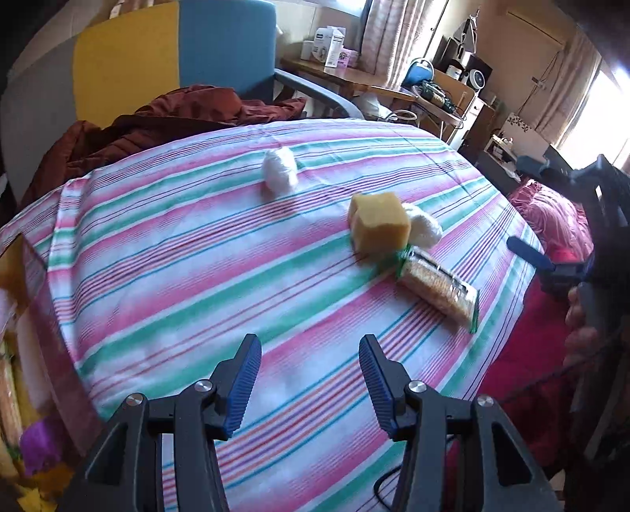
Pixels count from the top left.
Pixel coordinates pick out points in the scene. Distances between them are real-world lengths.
Please estimate how far pixel (184, 218) lies from pixel (340, 116). Tell me briefly.
=> Somewhere around 0.588 metres.
Please estimate how far pixel (303, 140) lies from pixel (285, 186). Tell me briefly.
=> Somewhere around 0.168 metres.
Please estimate how far pixel (380, 309) lies from pixel (513, 280). Tell me briefly.
=> Somewhere around 0.280 metres.
When you look at this picture and think about how far things are from the camera, which would you say is nearer, pixel (340, 116) or pixel (380, 309)? Answer in a sentence.
=> Pixel (380, 309) is in front.
Verify: pixel (373, 97) has smaller depth from the camera than pixel (513, 280).
=> no
